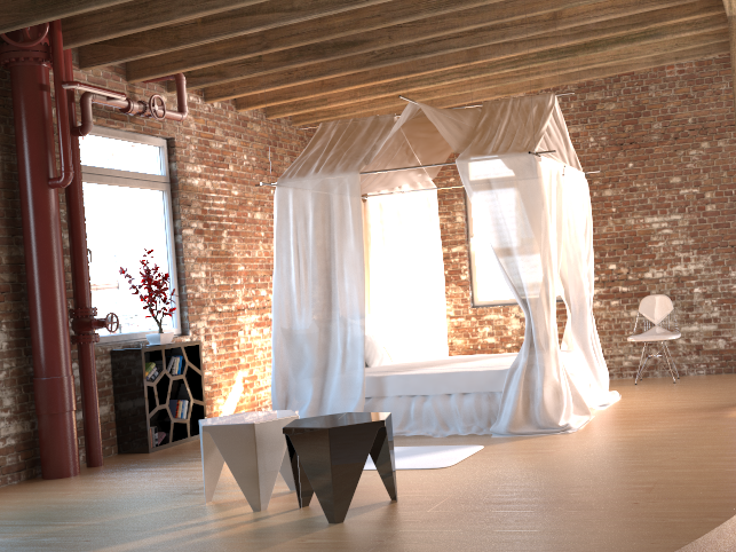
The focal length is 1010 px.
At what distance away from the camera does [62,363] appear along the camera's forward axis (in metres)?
7.47

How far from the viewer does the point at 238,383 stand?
33.3 ft

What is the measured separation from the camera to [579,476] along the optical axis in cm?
568

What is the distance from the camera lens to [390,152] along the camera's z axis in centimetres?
927

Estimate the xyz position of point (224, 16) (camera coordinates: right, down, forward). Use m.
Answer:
(-1.07, -1.95, 7.84)

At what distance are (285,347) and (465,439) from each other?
5.69ft

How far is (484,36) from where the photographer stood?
29.0 feet

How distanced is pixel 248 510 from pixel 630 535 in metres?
2.26

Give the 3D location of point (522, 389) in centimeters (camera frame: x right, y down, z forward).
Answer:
(117, 86, 751)

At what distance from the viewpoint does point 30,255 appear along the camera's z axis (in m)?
7.45

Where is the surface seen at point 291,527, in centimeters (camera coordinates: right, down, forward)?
(-38, 127, 514)

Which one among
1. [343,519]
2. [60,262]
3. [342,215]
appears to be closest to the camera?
[343,519]

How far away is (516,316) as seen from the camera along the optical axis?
1121 centimetres

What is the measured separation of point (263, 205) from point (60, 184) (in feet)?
11.7

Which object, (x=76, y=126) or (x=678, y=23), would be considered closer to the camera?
(x=76, y=126)

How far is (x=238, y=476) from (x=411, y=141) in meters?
4.38

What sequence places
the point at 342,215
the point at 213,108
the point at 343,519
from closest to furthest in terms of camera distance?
the point at 343,519 → the point at 342,215 → the point at 213,108

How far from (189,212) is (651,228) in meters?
4.78

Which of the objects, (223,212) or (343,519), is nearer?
(343,519)

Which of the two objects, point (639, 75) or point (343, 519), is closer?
point (343, 519)

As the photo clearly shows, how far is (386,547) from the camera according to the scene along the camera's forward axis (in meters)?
4.53

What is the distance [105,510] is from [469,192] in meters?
3.49

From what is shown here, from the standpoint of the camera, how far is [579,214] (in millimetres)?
8742
